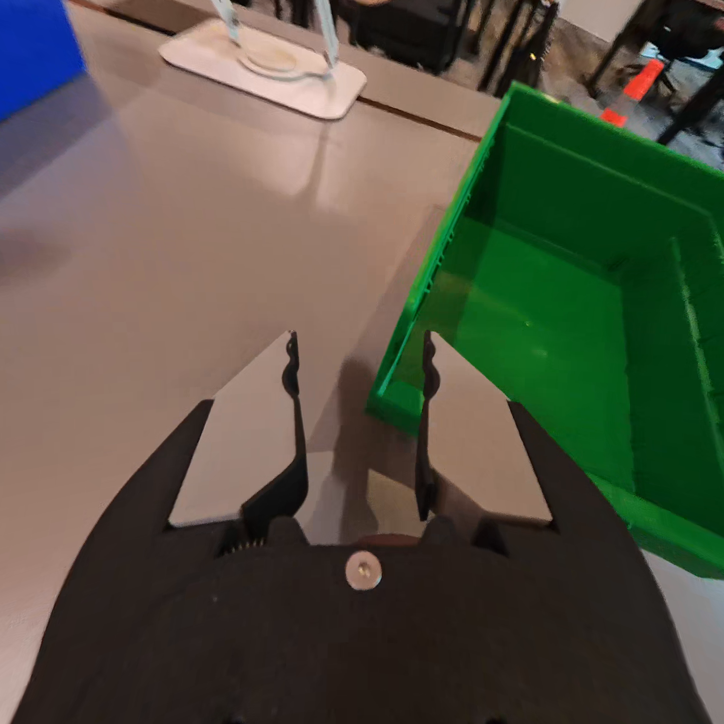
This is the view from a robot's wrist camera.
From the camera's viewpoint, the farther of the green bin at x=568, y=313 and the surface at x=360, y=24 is the surface at x=360, y=24.
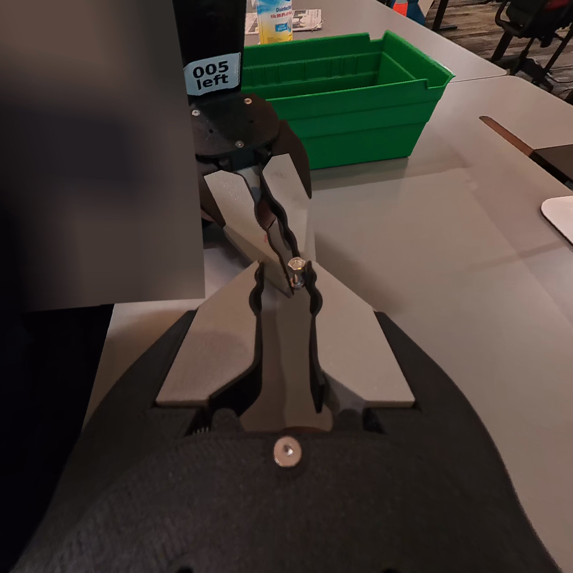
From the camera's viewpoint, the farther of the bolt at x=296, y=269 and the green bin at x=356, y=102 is the green bin.
